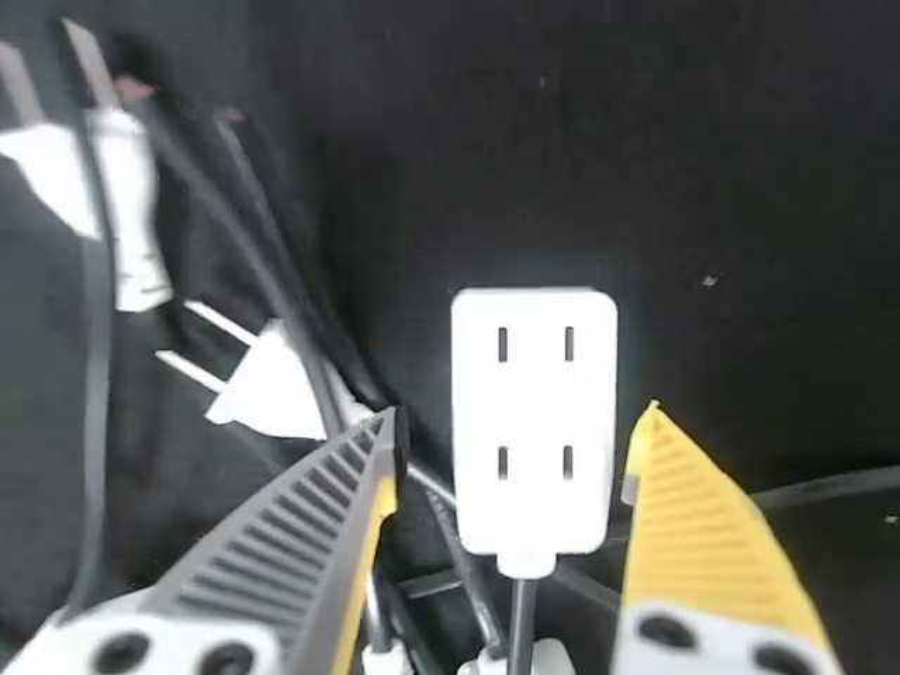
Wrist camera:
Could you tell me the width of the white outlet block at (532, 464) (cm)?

Around 2.8 cm across.

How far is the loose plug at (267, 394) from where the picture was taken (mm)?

It's roughly 125 mm from the lens.

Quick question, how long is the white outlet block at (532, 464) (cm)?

I'd put the white outlet block at (532, 464) at 5.1 cm.

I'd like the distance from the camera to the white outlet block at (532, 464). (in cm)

Roughly 10.8 cm from the viewpoint.

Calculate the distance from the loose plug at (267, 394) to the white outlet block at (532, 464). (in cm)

Roughly 5.3 cm.

